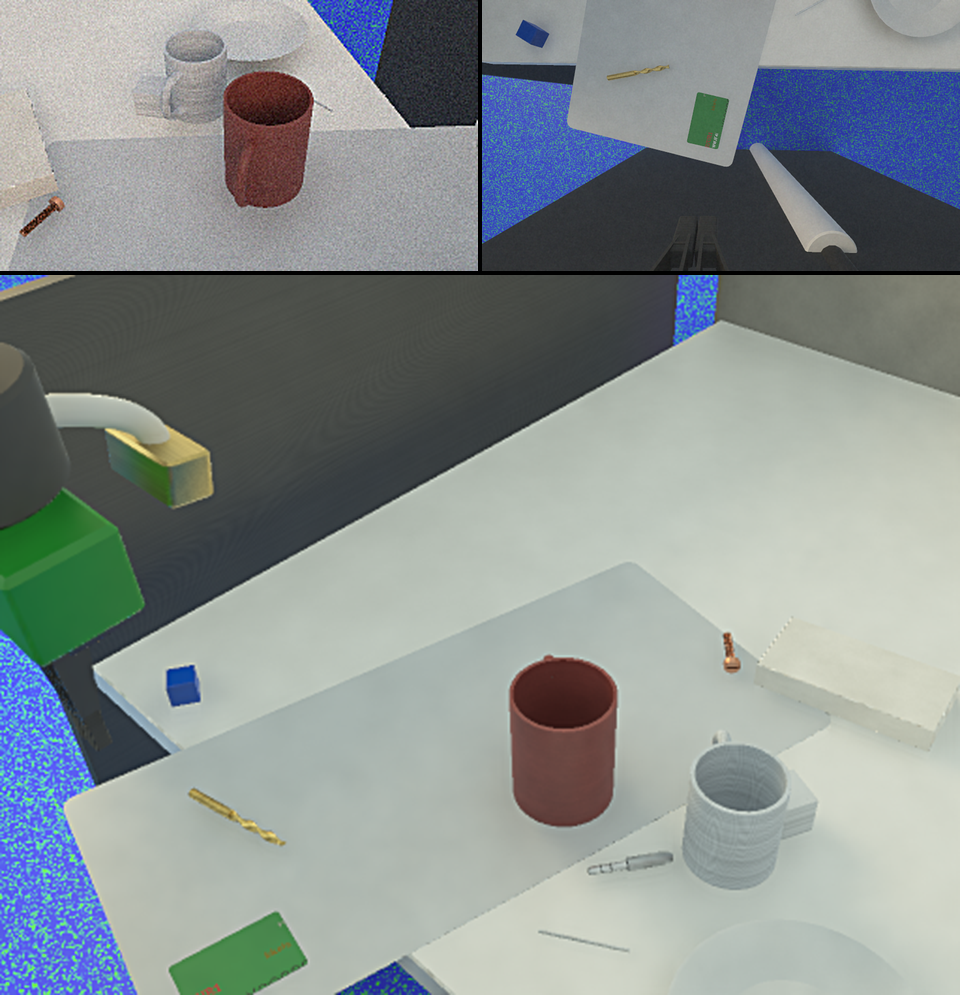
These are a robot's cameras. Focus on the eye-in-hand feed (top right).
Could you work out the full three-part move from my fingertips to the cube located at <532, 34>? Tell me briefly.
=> 26.6 centimetres to the left, 15.9 centimetres up and 25.6 centimetres forward, gripper frame.
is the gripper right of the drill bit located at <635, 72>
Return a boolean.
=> true
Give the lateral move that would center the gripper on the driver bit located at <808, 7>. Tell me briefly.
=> 15.2 centimetres to the right, roughly.
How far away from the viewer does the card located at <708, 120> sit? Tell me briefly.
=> About 39.4 centimetres from the camera.
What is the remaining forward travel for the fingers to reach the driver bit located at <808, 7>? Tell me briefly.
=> 27.1 centimetres more.
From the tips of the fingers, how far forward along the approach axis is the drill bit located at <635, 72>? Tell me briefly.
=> It's 26.9 centimetres.
